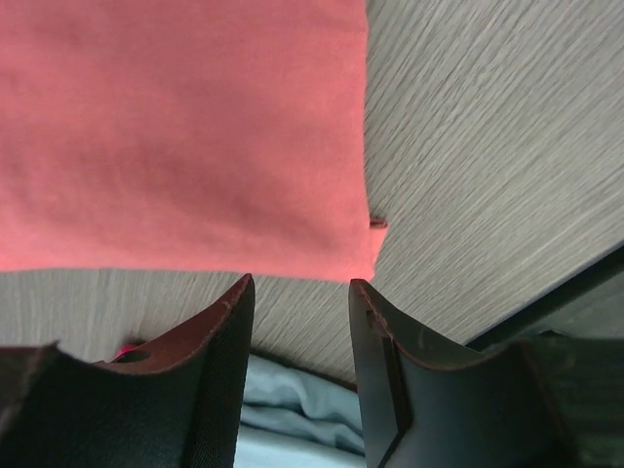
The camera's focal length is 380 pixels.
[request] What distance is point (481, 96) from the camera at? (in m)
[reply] 0.136m.
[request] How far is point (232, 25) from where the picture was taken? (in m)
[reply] 0.123m.
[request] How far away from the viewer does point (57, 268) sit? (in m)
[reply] 0.215m.
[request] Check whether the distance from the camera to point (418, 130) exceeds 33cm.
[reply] No.
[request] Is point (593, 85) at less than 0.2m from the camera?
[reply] Yes.
